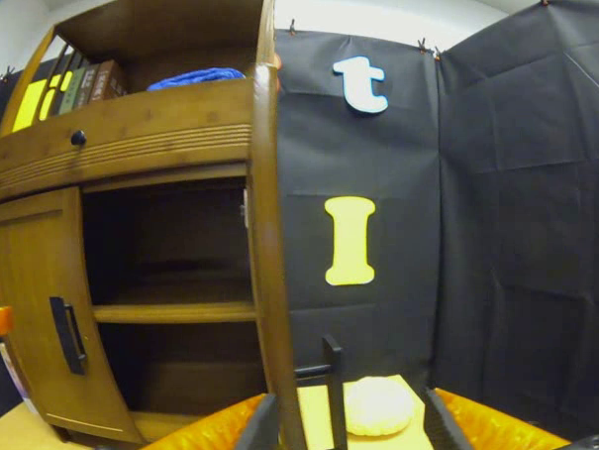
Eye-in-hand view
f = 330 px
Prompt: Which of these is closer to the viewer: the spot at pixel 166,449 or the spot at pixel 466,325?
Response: The spot at pixel 166,449 is nearer the lens.

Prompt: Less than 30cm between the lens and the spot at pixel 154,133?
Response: no

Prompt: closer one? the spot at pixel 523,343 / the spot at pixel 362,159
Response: The spot at pixel 523,343 is the nearer one.

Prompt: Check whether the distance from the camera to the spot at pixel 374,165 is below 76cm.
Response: no

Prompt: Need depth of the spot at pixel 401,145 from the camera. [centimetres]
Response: About 112.1cm.

